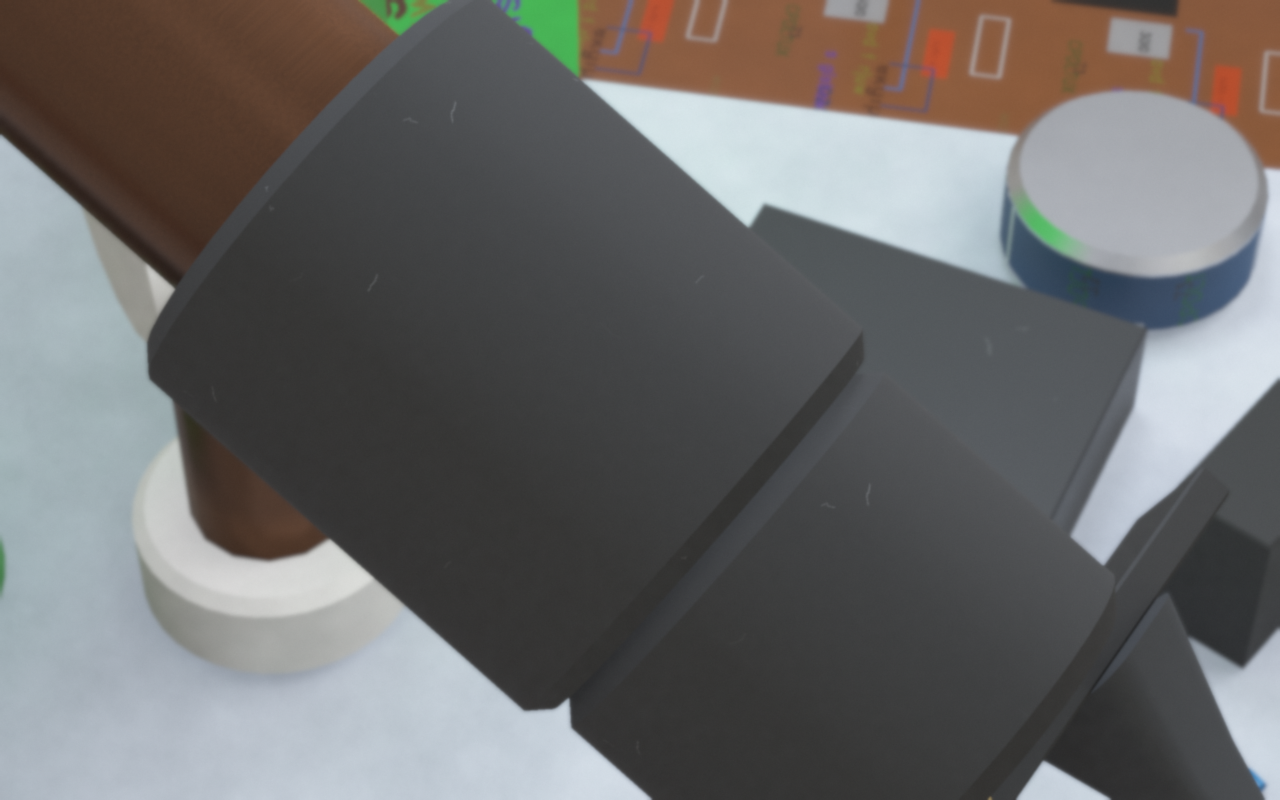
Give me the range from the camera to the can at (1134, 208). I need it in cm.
about 104.8 centimeters
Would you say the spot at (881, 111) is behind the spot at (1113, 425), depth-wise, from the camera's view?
yes
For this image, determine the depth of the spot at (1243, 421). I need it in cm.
about 95.8 centimeters
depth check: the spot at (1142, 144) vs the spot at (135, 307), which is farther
the spot at (1142, 144)
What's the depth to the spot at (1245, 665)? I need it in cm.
about 96.8 centimeters
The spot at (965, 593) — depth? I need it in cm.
about 43.8 centimeters
